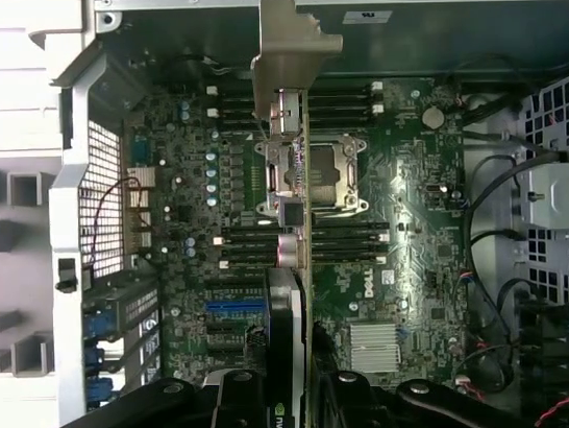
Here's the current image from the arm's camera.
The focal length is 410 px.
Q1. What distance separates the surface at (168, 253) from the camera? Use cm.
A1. It's roughly 37.3 cm from the lens.

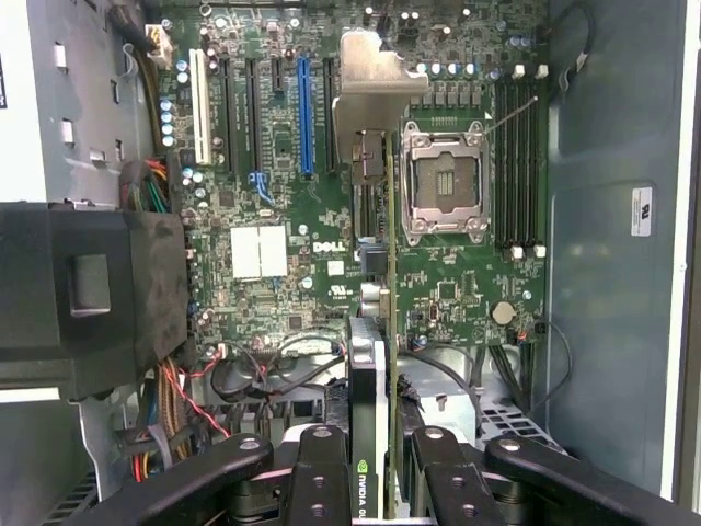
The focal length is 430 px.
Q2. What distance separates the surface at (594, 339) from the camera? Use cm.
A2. It's roughly 31.7 cm from the lens.

